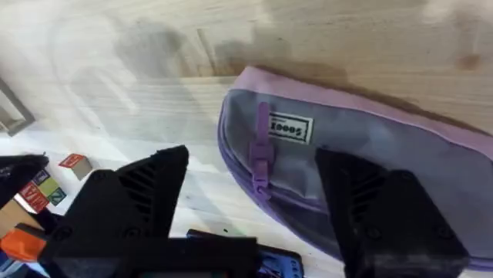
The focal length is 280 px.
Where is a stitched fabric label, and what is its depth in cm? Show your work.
Position in the image: (290, 127)
Edge pixels: (268, 123), (311, 131)
Span in the image = sqrt((311 - 268)**2 + (131 - 123)**2) = 44 px
True span ~ 3.2 cm
Depth = focal length * true span / span in the image = 280 * 3.2 / 44 = 20.4 cm
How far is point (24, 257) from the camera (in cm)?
103.8
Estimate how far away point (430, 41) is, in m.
0.190
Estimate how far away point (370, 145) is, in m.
0.209
